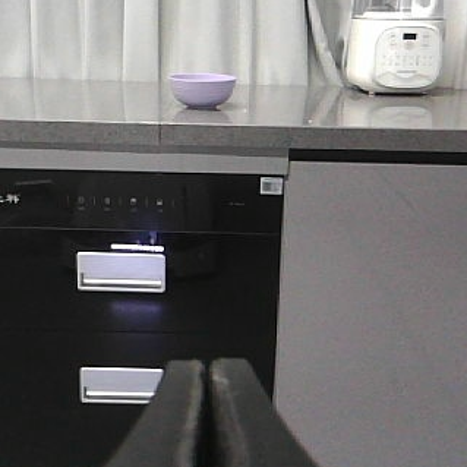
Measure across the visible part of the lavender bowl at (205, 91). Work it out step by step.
True size: about 11.5 cm
Opposite edges: (172, 91), (232, 91)
Apparent size = 232 - 172 = 60 px
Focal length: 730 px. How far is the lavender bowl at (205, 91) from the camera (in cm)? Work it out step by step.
Depth = focal length * true size / apparent size = 730 * 11.5 / 60 = 139.9 cm
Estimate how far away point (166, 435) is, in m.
0.091
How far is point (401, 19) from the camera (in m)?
1.619
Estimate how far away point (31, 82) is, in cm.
176.3
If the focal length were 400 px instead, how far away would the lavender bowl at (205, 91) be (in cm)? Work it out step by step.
Depth = focal length * true size / apparent size = 400 * 11.5 / 60 = 76.7 cm
